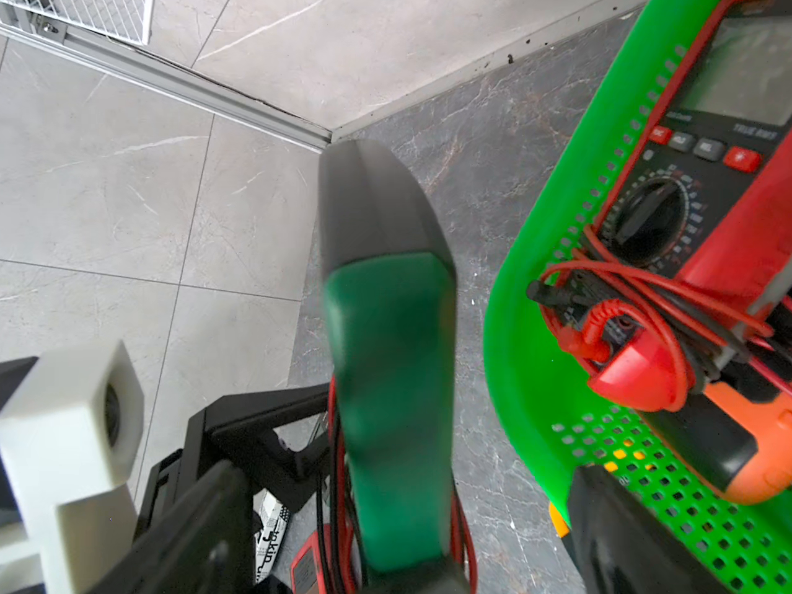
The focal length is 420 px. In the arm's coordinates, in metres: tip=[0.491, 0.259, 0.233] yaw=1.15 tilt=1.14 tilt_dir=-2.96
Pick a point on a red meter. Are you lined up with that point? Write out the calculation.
Red meter: at (774, 129)
Spot straight below the gripper: (695, 454)
Gap right in the image ≈ 0.068 m
Gap up in the image ≈ 0.104 m
Image right, in the arm's axes = (cos(yaw), sin(yaw)) = (cos(1.15), sin(1.15)) = (0.408, 0.913)
Image up, in the arm's axes = (-sin(yaw), cos(yaw)) = (-0.913, 0.408)
Move = gap right × image right + gap up × image up = 0.068 × (0.408, 0.913) + 0.104 × (-0.913, 0.408) = (-0.067, 0.105) m
Target = tip + move = (0.491, 0.259) + (-0.067, 0.105) = (0.424, 0.364) m
Length of the move = √((-0.067)² + 0.105²) = 0.125 m
Lined up (within 0.02 m)? 0.125 ≥ 0.02, so no
